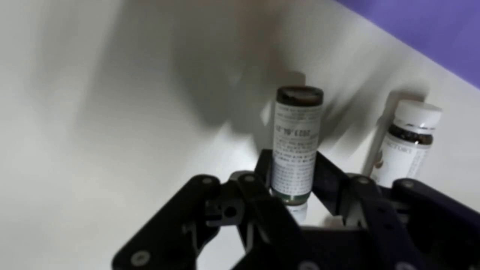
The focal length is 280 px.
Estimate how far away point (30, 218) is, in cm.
20.2
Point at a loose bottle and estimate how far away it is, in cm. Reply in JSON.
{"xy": [401, 159], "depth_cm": 15.8}
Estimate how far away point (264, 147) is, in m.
0.179
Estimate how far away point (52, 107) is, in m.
0.169
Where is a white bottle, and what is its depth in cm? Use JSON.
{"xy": [297, 138], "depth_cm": 13.9}
